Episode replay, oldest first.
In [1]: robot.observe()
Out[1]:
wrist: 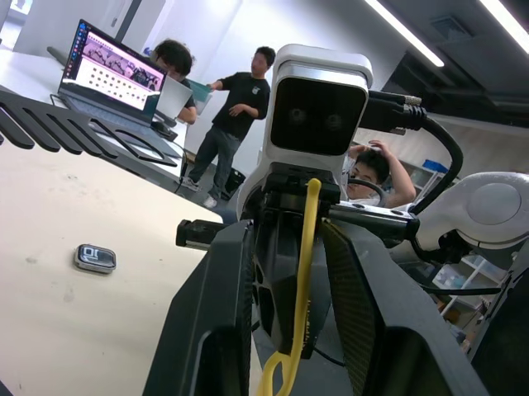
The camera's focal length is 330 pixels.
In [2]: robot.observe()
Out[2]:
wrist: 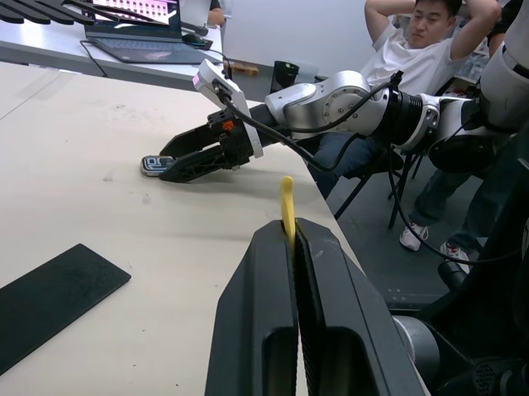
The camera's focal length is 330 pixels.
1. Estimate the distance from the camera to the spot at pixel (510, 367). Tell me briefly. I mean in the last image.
Somewhere near 31.5 cm.
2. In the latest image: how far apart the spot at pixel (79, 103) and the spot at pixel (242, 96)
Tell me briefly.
approx 31.9 cm
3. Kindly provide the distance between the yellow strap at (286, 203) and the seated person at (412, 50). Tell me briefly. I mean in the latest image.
I get 130.4 cm.
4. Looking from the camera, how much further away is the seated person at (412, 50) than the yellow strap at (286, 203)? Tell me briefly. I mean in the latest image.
The gap is 105.7 cm.
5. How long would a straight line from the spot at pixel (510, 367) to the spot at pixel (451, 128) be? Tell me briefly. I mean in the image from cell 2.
The distance is about 25.3 cm.
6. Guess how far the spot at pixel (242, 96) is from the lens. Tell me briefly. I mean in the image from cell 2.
It's 34.3 cm away.
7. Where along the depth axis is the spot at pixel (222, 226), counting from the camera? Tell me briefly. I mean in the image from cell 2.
Somewhere near 32.4 cm.
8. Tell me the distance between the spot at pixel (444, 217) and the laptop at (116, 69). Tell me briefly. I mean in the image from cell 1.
Close to 102.5 cm.
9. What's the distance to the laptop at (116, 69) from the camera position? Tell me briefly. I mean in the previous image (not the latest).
I'd estimate 99.3 cm.
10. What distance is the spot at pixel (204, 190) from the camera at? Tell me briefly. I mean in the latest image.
Roughly 37.2 cm.
